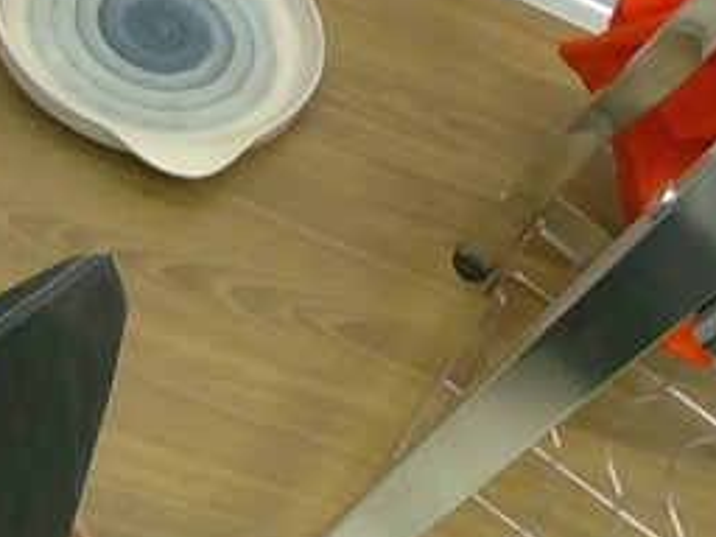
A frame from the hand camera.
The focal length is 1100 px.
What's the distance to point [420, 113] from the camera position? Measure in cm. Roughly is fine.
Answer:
Estimated at 69 cm.
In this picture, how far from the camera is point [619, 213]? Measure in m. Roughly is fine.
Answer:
Depth: 0.68 m.
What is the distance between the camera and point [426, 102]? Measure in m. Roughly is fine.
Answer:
Close to 0.69 m.
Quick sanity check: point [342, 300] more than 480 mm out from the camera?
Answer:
Yes.
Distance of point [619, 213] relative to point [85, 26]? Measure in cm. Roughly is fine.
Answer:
Straight line: 34 cm.
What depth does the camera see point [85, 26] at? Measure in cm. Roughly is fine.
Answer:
Close to 61 cm.
